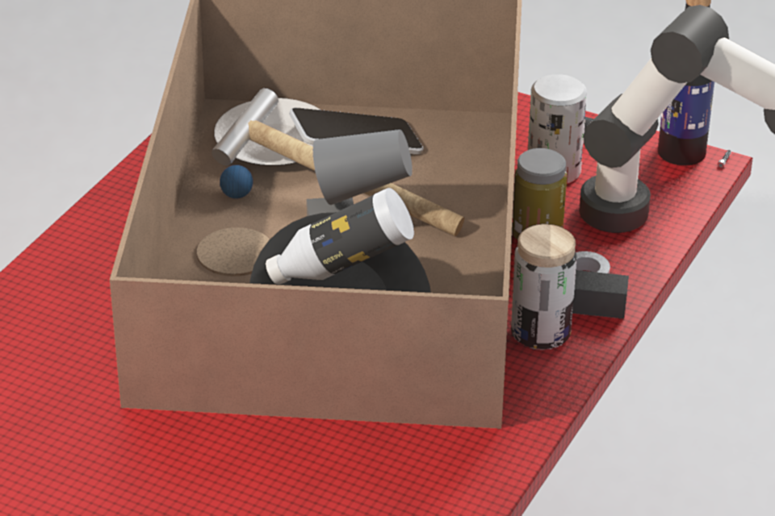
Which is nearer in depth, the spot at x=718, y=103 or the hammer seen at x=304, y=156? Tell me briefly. The hammer seen at x=304, y=156, I think.
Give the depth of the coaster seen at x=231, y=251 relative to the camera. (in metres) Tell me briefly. Close to 2.48 m.
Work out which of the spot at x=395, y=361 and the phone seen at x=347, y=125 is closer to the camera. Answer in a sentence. The spot at x=395, y=361 is nearer the lens.
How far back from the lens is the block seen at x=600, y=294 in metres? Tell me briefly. 2.39 m from the camera.
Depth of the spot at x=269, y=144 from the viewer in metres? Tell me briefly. Depth: 2.57 m.
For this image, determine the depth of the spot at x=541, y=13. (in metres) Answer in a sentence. The spot at x=541, y=13 sits about 4.36 m away.
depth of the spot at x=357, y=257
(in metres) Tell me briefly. Roughly 2.29 m.
